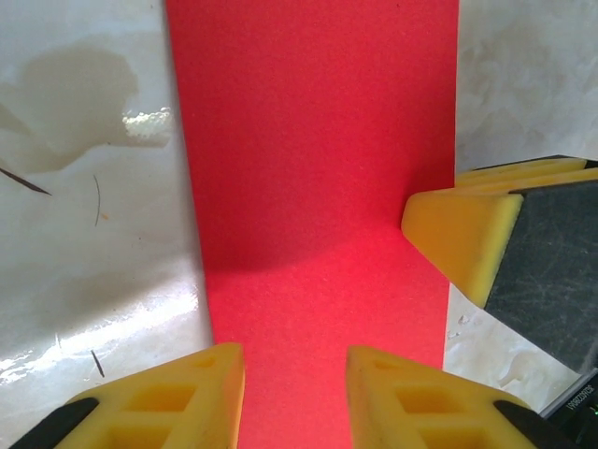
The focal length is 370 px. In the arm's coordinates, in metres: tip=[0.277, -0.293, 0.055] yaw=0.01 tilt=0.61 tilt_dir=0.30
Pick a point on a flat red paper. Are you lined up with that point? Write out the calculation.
Flat red paper: at (318, 168)
Spot straight below the gripper: (231, 300)
Offset right in the picture ≈ 0.031 m
Offset up in the picture ≈ 0.044 m
Picture right, in the arm's axes = (cos(yaw), sin(yaw)) = (cos(0.01), sin(0.01)) = (1.000, 0.010)
Picture up, in the arm's axes = (-sin(yaw), cos(yaw)) = (-0.010, 1.000)
Move = offset right × picture right + offset up × picture up = 0.031 × (1.000, 0.010) + 0.044 × (-0.010, 1.000) = (0.031, 0.044) m
New position = tip + move = (0.277, -0.293) + (0.031, 0.044) = (0.308, -0.249) m
Length of the move = √(0.031² + 0.044²) = 0.054 m
Lined up (within 0.02 m)? 0.054 ≥ 0.02, so no
